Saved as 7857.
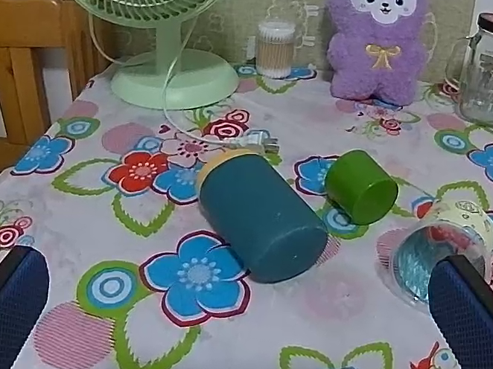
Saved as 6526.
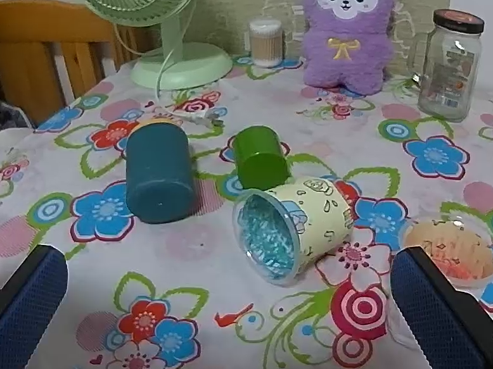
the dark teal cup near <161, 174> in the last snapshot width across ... 0.064 metres
